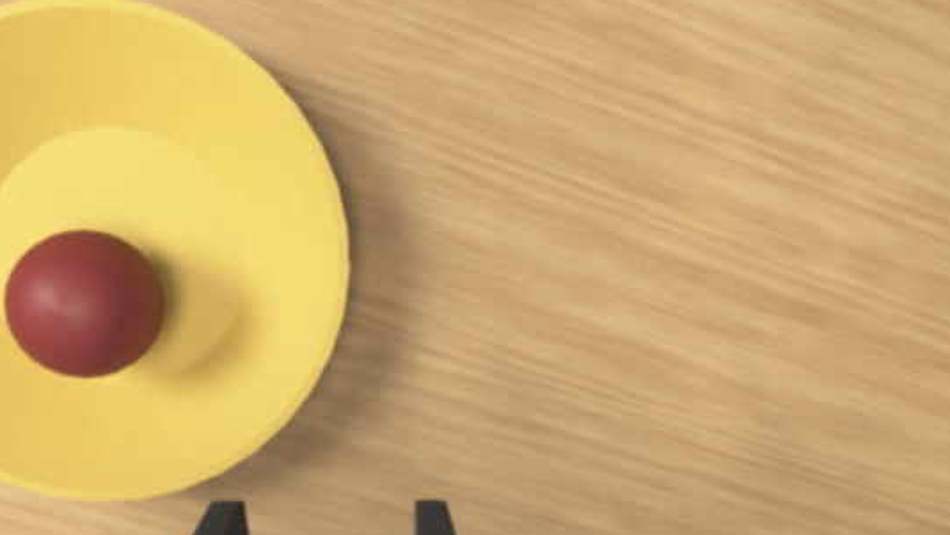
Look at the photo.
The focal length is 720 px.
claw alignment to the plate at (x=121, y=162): left by 7.6 cm, then up by 1.1 cm
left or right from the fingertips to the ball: left
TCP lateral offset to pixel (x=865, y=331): right by 17.8 cm
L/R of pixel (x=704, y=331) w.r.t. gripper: right
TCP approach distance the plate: 14.5 cm
